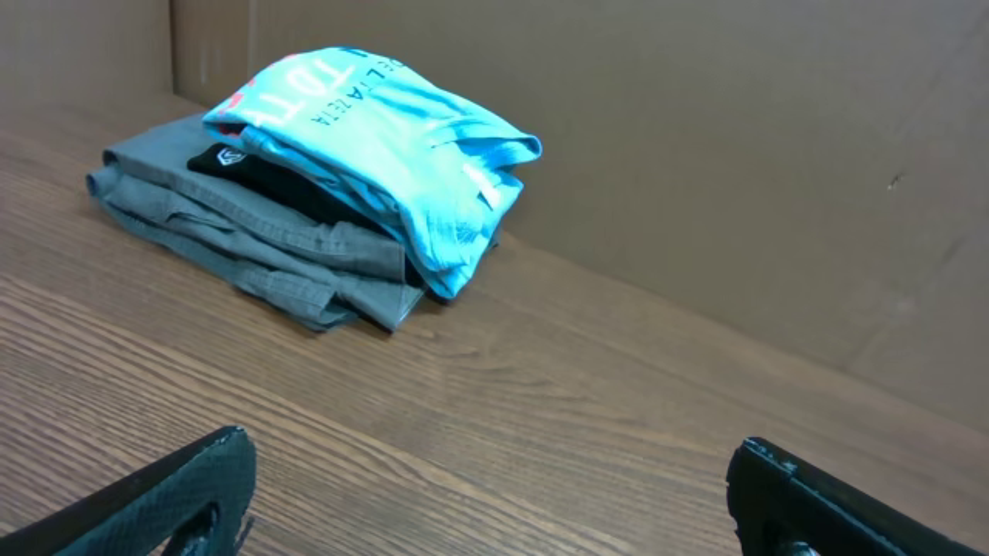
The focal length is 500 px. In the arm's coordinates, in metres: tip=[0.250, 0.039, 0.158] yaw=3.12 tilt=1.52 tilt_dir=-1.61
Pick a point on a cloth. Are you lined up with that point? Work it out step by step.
Cloth: at (325, 271)
Going straight down, the gripper lands: below the image
Error right in the image ≈ -0.083 m
Error up in the image ≈ 0.253 m
Image right, in the arm's axes = (cos(yaw), sin(yaw)) = (cos(3.12), sin(3.12)) = (-1.000, 0.022)
Image up, in the arm's axes = (-sin(yaw), cos(yaw)) = (-0.022, -1.000)
Move = error right × image right + error up × image up = -0.083 × (-1.000, 0.022) + 0.253 × (-0.022, -1.000) = (0.077, -0.255) m
Target = tip + move = (0.250, 0.039) + (0.077, -0.255) = (0.327, -0.216) m
Distance to move = √(0.077² + (-0.255)²) = 0.266 m
Lined up (within 0.02 m)? 0.266 ≥ 0.02, so no
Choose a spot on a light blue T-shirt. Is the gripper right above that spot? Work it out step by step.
Light blue T-shirt: at (337, 115)
Going straight down, the gripper lands: below the image
Error right in the image ≈ -0.116 m
Error up in the image ≈ 0.337 m
Image right, in the arm's axes = (cos(yaw), sin(yaw)) = (cos(3.12), sin(3.12)) = (-1.000, 0.022)
Image up, in the arm's axes = (-sin(yaw), cos(yaw)) = (-0.022, -1.000)
Move = error right × image right + error up × image up = -0.116 × (-1.000, 0.022) + 0.337 × (-0.022, -1.000) = (0.109, -0.340) m
Target = tip + move = (0.250, 0.039) + (0.109, -0.340) = (0.359, -0.301) m
Distance to move = √(0.109² + (-0.340)²) = 0.357 m
Lined up (within 0.02 m)? 0.357 ≥ 0.02, so no
